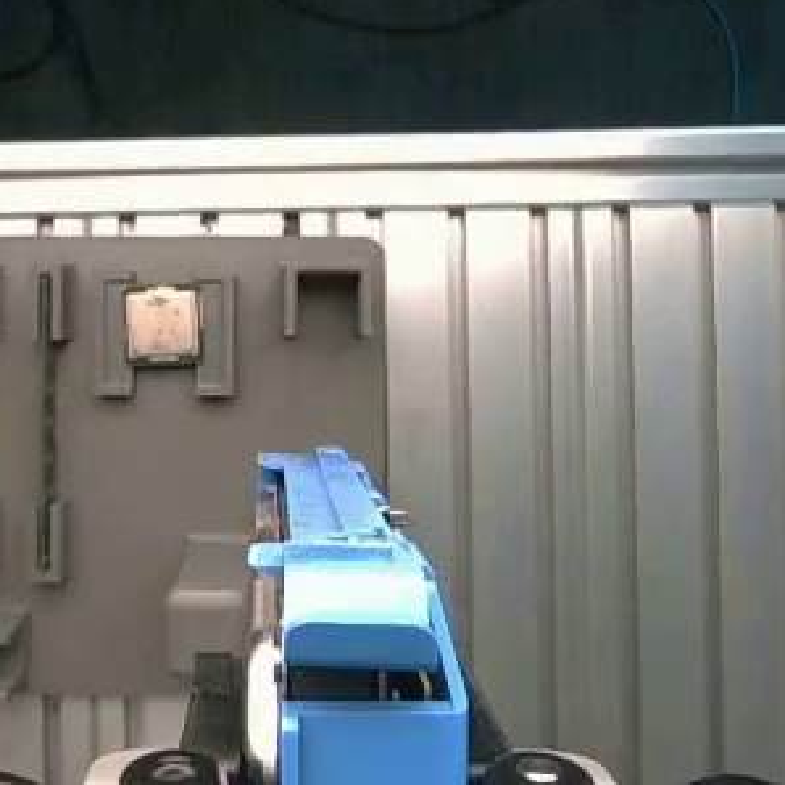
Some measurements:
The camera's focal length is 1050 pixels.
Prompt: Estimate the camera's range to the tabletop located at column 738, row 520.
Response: 0.496 m.

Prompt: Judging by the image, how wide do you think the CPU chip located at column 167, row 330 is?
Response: 0.033 m.

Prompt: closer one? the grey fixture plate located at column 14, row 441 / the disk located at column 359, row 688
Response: The disk.

